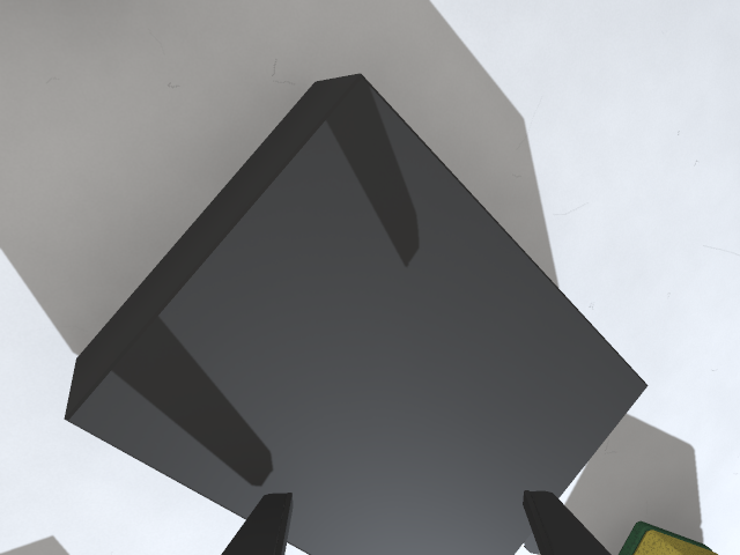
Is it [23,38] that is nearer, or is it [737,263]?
[23,38]

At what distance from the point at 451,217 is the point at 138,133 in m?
0.093

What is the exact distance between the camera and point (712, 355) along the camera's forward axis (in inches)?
11.31

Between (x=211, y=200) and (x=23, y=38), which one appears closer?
(x=23, y=38)

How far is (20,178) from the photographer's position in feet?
0.544

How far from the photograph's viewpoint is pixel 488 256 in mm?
177

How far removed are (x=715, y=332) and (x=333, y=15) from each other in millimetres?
225

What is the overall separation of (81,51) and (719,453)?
329mm

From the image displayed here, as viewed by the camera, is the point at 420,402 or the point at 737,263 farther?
the point at 737,263

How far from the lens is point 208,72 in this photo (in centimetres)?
17.7

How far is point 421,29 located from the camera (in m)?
0.197

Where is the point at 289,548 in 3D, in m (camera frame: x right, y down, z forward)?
(-0.030, 0.101, 0.226)

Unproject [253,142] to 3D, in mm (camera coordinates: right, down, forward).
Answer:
(-36, -41, 186)

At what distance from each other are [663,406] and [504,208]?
135mm

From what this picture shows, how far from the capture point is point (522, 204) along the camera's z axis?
0.746 ft

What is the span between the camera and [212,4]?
173mm

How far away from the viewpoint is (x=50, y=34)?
16.0 cm
